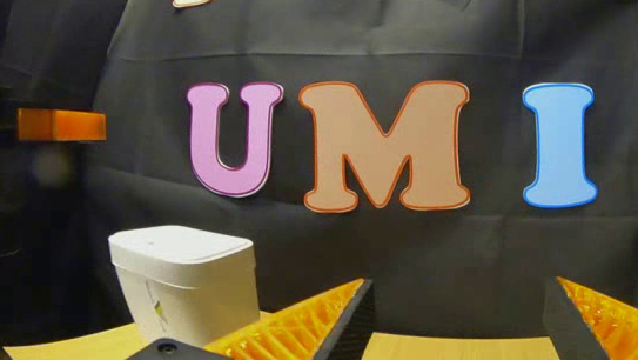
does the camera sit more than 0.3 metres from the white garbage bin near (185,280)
yes
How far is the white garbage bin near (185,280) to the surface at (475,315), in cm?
It's about 58.4 centimetres.
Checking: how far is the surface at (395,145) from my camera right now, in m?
Roughly 0.794 metres.
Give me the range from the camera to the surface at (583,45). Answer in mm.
640 millimetres.
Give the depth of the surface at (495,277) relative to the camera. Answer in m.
Looks like 0.718 metres.
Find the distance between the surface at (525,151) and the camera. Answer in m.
About 0.691 metres from the camera.
